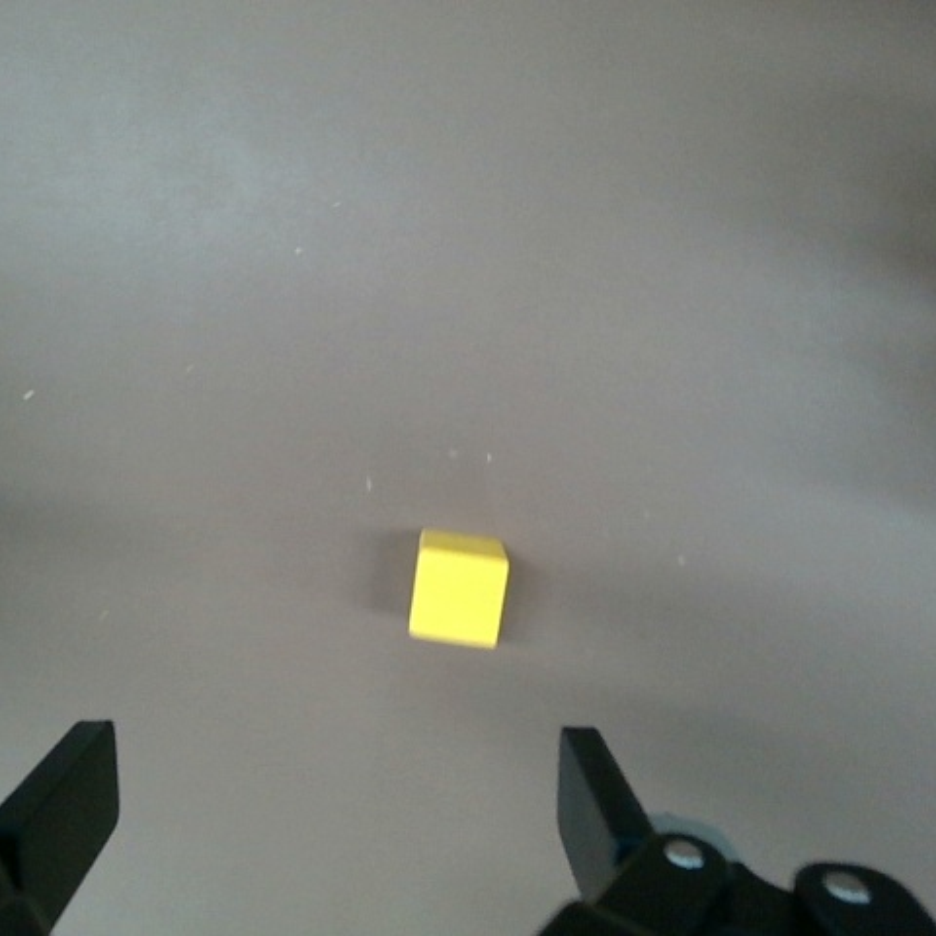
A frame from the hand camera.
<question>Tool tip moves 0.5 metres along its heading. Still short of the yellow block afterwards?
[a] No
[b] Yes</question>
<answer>[a]</answer>
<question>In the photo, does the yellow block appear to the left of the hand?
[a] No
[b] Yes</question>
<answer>[a]</answer>
